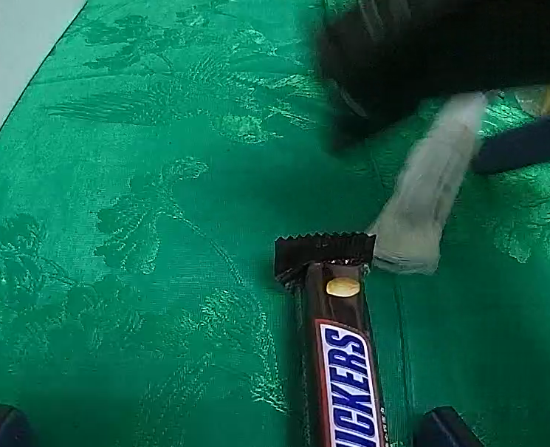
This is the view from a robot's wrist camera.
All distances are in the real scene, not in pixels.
Question: For the log: distance between the spot at <271, 414> and the spot at <404, 380>?
Answer: 39 millimeters

Question: What's the depth of the spot at <271, 414> in this frame?
Answer: 107 millimeters

Question: Is the spot at <465, 315> less than 200 millimeters away from where the picture was taken? Reply YES or NO.
Answer: YES

Question: Depth to the spot at <172, 278>, please.
Answer: 133 millimeters

